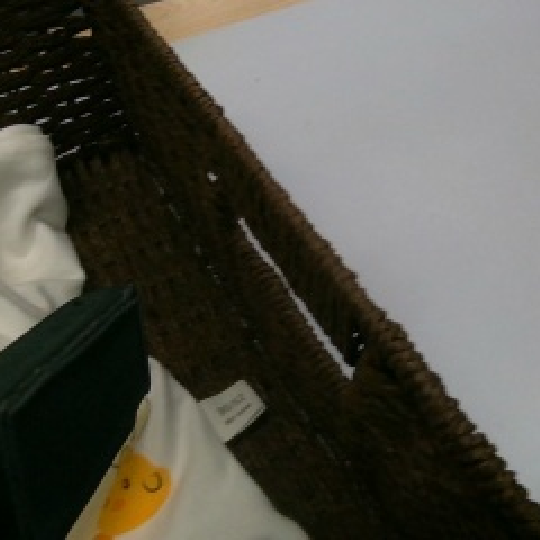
Q1. Which side of the dark wicker basket near (367, 457) do I nudge, right or left, so it ends up farther from the middle of the image?
A: right
B: left
A1. B

Q2. Starting from the middle of the photo, should the arm slide left or right to avoid the dark wicker basket near (367, 457)?
A: right
B: left
A2. B

